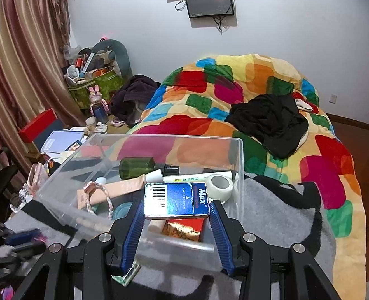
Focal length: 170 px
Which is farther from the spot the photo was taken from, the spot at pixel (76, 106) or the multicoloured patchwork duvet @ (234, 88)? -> The spot at pixel (76, 106).
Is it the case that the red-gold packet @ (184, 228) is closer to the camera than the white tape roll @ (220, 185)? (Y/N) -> Y.
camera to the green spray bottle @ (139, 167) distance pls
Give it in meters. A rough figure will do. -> ~0.26 meters.
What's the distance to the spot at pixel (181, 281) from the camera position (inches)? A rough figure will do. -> ~6 inches.
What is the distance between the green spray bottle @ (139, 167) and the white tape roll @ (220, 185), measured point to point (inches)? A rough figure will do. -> ~5 inches.
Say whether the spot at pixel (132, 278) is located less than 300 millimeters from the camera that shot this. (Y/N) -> Y.
